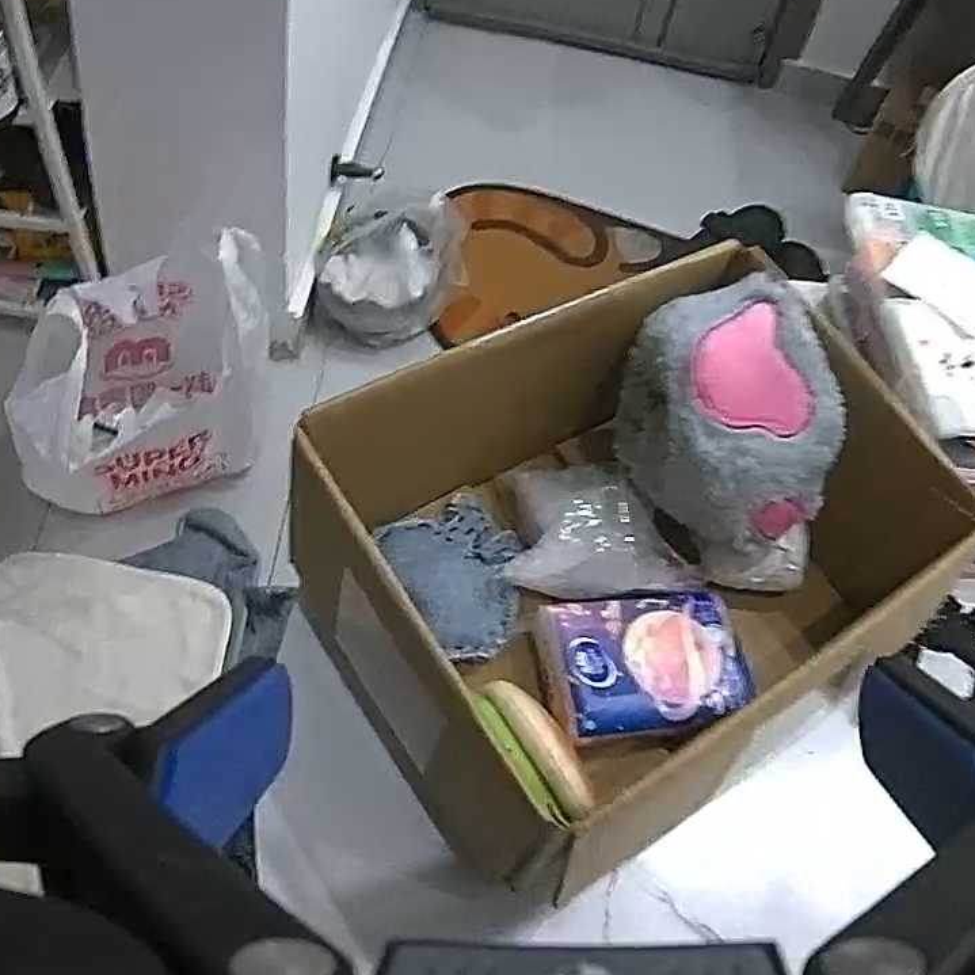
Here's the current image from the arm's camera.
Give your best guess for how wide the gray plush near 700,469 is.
0.087 m
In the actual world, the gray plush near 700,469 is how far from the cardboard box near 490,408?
0.084 m
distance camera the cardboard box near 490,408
0.376 m
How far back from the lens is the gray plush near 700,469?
0.345 m
